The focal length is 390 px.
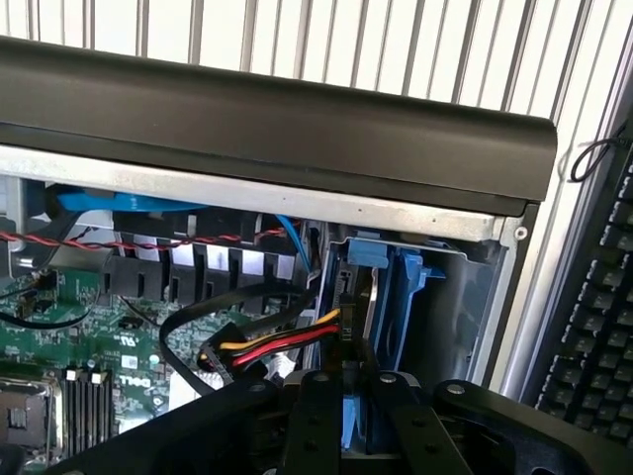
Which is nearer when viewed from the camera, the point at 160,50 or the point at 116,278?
the point at 116,278

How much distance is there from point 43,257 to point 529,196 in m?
0.203

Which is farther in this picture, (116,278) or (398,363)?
(116,278)

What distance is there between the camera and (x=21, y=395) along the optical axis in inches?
13.22

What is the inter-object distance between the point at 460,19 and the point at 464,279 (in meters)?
0.208

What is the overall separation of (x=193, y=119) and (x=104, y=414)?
1.042 ft

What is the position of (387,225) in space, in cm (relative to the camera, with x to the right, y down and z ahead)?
(2.7, -0.6, 14.7)

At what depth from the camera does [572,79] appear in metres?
0.294

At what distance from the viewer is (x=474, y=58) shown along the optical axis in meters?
0.294

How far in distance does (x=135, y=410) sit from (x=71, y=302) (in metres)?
0.111

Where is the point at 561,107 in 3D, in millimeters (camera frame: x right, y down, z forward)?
(191, -105, 300)

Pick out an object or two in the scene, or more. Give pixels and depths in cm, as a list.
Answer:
- keyboard (593,337): 30.8 cm

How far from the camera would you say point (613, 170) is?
30.1cm

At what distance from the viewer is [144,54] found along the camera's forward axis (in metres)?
0.295

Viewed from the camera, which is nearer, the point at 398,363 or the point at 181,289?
the point at 398,363

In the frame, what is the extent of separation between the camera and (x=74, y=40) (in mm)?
292

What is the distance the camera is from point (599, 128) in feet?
0.993

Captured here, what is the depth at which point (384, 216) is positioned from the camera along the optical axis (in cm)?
14.6
